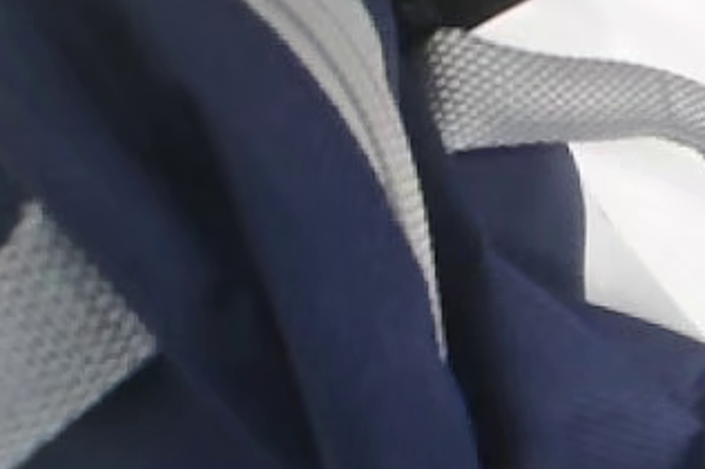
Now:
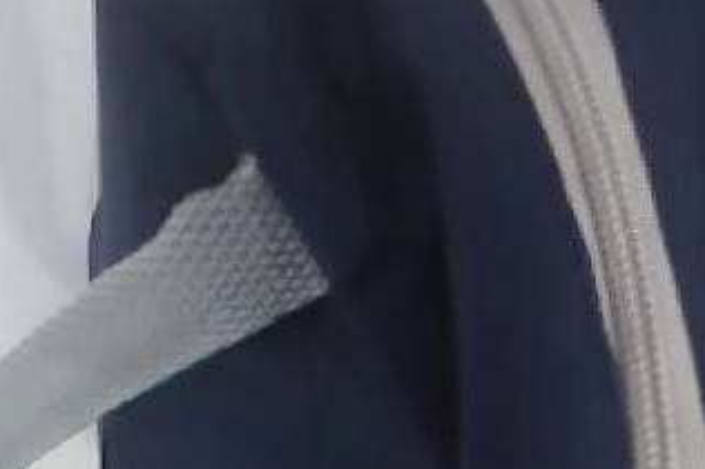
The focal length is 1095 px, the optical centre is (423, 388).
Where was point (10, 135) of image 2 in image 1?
out of view
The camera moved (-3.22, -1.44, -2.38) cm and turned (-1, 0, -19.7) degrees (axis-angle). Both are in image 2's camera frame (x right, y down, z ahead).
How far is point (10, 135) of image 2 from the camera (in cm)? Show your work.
In image 1: out of view, so can't triangulate
Estimated depth ≈ 34.3 cm
